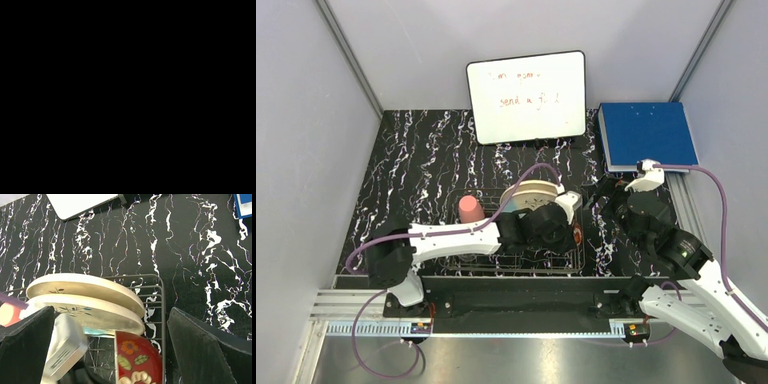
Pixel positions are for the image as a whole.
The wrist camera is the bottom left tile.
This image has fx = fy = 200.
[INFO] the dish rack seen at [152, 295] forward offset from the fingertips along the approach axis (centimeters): 18.2
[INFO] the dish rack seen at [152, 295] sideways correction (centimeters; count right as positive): +8.9
